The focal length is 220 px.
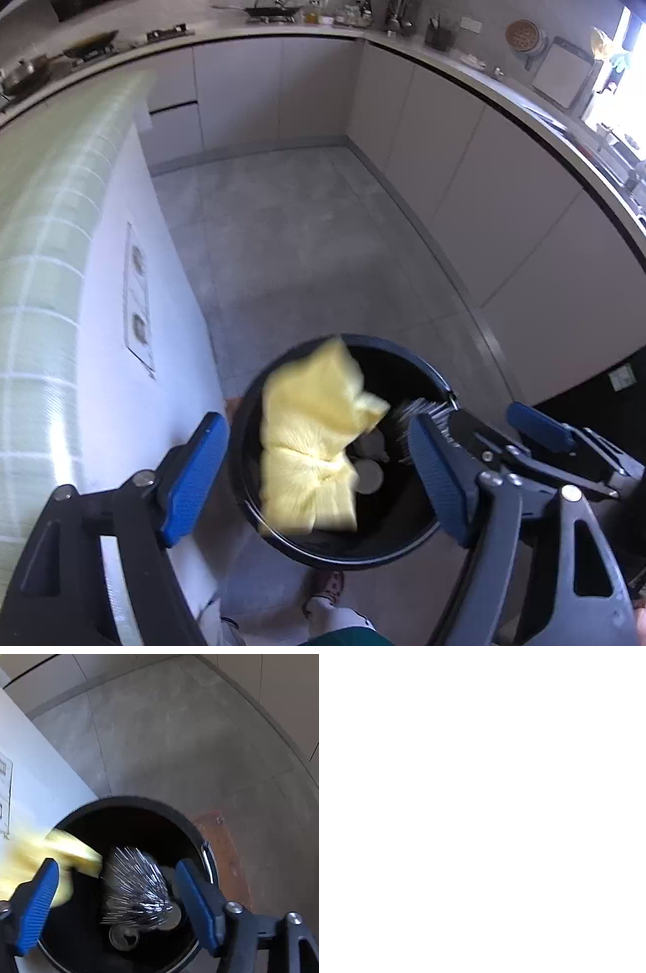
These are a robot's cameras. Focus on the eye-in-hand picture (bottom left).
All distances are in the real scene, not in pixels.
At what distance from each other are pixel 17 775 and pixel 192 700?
1.107 metres

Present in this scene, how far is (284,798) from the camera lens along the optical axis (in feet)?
2.830

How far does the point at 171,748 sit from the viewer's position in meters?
1.092

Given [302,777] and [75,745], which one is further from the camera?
[75,745]

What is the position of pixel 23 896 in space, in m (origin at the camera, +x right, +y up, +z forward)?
(-0.054, -0.035, 0.075)

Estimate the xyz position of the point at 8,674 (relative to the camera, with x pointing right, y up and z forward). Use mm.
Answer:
(-1005, 994, 1076)

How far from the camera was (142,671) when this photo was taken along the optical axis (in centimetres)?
144.4

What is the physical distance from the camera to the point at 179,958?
19.0 cm

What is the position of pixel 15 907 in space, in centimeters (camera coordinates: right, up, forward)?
(-5.4, -3.8, 6.8)

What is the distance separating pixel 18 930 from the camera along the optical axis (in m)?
0.059

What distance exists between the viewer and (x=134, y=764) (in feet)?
3.595

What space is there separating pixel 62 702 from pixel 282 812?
1.674 metres

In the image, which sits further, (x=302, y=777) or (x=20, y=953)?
(x=302, y=777)

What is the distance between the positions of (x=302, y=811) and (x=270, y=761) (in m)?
0.275

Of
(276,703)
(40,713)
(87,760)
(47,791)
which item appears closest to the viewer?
(47,791)

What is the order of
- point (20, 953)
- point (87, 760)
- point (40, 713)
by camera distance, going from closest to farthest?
point (20, 953)
point (87, 760)
point (40, 713)

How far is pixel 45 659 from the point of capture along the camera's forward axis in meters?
1.115

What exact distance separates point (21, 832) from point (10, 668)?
143.9 centimetres

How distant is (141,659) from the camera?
1.395 metres

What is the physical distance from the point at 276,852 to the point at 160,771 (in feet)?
2.081

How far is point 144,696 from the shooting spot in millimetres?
1306

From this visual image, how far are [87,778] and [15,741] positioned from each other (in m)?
0.669

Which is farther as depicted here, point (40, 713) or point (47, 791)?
point (40, 713)
